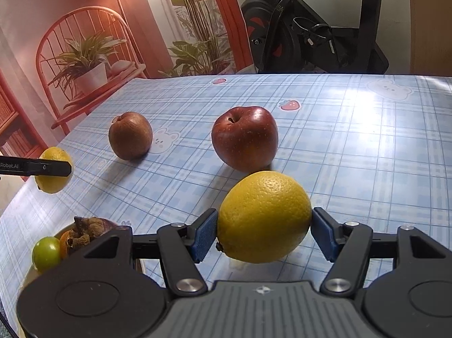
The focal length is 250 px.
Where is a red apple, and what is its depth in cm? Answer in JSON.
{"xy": [245, 137], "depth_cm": 22.5}
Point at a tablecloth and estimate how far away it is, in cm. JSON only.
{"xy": [384, 147], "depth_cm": 24.1}
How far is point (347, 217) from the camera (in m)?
0.196
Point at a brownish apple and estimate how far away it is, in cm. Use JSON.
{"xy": [130, 136], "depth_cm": 30.7}
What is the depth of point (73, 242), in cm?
15.1
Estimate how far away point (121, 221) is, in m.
0.249
